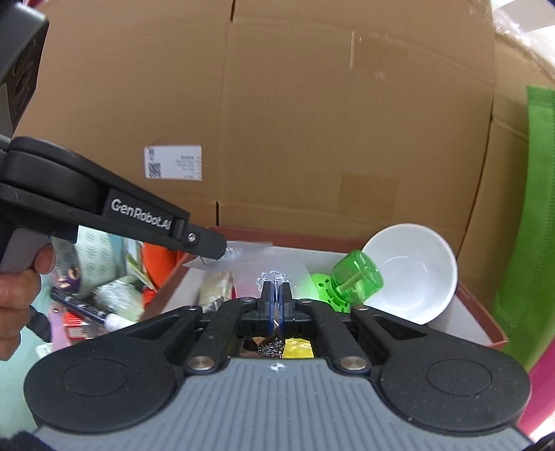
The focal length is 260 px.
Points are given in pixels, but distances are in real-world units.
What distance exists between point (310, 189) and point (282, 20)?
176 millimetres

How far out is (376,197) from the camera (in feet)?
0.829

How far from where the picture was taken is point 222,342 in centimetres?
6.5

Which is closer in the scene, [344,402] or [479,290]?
[344,402]

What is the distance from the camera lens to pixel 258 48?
202 millimetres

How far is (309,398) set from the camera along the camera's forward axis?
45mm

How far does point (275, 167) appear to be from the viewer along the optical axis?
24.8 cm

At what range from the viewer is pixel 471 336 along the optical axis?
16.4cm

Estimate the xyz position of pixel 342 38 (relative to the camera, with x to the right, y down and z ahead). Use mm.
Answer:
(59, -181, 192)

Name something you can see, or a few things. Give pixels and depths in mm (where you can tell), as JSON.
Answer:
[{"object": "clear sheet", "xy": [243, 258]}, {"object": "red box", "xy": [479, 321], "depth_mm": 168}]

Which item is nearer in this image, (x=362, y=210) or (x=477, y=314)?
(x=477, y=314)

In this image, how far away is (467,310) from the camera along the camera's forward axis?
0.186 metres

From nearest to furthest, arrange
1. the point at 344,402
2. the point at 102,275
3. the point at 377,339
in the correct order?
the point at 344,402 < the point at 377,339 < the point at 102,275

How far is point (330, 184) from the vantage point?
0.251m

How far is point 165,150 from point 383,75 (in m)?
0.235

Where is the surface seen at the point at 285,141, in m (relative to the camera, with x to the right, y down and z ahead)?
(0.006, -0.083, 0.238)

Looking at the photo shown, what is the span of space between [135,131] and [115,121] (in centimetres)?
3.4

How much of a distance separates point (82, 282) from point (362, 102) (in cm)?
32.6
